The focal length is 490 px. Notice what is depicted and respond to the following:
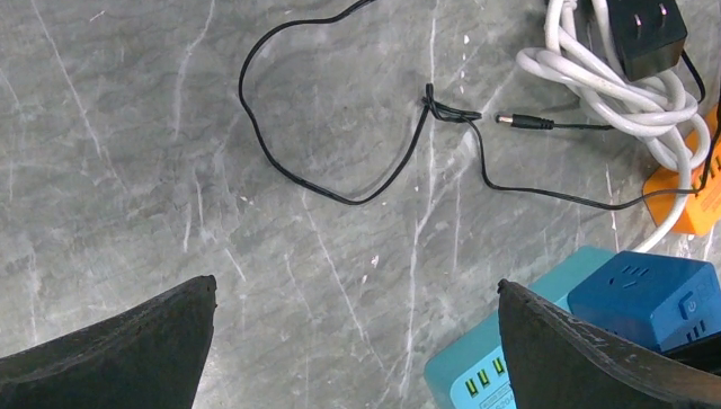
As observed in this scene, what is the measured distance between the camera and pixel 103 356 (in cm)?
8.9

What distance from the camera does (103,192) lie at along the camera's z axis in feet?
0.763

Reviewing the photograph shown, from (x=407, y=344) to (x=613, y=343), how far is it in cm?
21.7

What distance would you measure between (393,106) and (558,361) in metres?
0.209

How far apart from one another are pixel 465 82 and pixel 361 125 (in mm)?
75

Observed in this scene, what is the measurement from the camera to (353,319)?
28.5 cm

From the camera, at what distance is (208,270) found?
0.830 ft

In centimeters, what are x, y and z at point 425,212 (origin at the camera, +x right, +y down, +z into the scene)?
(4.0, 0.5, 29.7)

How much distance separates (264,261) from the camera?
26.3 cm

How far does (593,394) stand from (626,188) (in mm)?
326

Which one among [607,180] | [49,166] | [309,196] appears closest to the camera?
[49,166]

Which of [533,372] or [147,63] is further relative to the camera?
[147,63]

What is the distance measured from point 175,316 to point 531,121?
25.2 centimetres

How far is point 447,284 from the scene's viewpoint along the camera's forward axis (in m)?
0.308

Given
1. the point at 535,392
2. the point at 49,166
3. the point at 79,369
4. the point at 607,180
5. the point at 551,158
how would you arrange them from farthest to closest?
the point at 607,180
the point at 551,158
the point at 49,166
the point at 535,392
the point at 79,369

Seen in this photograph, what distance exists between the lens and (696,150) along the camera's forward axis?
33.6cm

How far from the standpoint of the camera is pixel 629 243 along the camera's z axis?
367 mm

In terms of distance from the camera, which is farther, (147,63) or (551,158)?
(551,158)

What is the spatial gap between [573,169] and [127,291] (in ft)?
0.956

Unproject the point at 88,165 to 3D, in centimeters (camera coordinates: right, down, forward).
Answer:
(-12.6, -1.8, 23.0)

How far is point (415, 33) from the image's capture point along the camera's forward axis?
286 mm

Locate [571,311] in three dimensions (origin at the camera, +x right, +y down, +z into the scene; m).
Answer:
(0.136, 0.069, 0.304)

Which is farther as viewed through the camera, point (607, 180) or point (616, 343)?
point (607, 180)
